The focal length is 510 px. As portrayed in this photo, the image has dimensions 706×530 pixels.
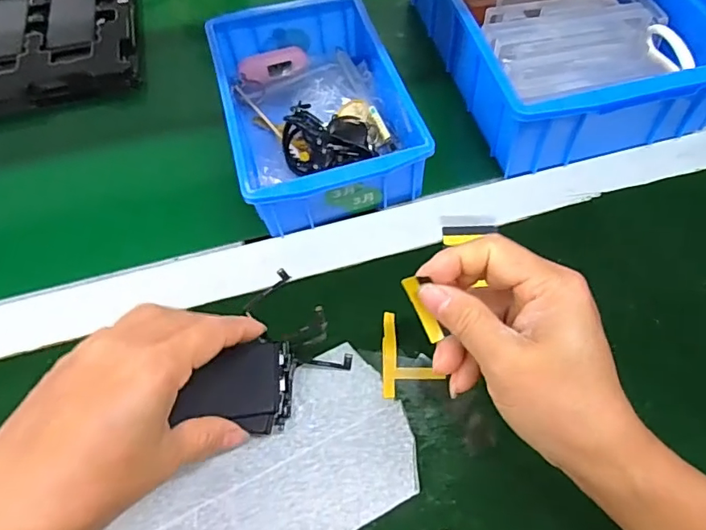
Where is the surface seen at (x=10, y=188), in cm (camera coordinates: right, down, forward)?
(-34.0, -8.1, 56.3)

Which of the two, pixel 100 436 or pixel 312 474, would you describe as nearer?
pixel 100 436

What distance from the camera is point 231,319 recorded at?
0.297m

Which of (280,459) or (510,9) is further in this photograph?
(510,9)

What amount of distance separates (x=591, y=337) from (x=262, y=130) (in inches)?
12.68

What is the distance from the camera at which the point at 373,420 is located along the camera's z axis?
323 mm

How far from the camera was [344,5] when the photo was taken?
444 millimetres

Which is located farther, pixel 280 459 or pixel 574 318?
pixel 280 459

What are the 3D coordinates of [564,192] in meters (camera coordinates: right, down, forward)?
(0.170, -0.058, 0.390)

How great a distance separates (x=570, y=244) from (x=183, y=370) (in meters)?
0.274

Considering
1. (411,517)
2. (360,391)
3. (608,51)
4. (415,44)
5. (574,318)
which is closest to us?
(574,318)

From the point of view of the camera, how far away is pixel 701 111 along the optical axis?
38.4 centimetres

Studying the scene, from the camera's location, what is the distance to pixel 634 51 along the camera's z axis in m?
0.367

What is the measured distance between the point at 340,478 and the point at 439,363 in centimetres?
10.1

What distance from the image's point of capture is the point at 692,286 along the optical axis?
33.9 centimetres

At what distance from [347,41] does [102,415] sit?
14.34 inches

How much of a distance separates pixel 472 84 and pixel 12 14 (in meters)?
0.458

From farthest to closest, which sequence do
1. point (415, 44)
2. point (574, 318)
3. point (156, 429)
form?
point (415, 44) → point (156, 429) → point (574, 318)

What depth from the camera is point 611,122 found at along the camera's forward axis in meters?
0.371

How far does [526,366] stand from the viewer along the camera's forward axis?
0.214 meters

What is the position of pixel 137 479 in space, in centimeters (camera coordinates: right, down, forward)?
(-9.1, 9.1, 24.6)

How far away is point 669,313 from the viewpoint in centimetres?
33.0

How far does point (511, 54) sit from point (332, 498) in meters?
0.326
